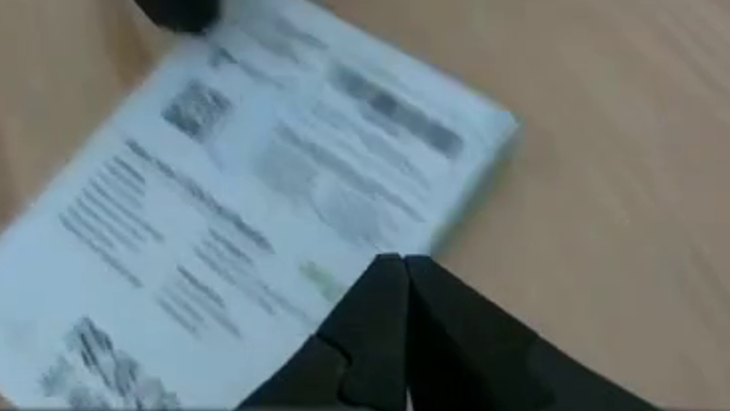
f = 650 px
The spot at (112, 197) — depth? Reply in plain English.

That's 6.3 in.

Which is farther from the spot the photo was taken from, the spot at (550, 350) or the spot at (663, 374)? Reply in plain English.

The spot at (663, 374) is the farther one.

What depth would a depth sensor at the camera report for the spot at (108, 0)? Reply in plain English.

Maybe 7.4 in.

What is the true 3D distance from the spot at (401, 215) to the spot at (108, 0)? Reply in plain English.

Approximately 4.5 in.

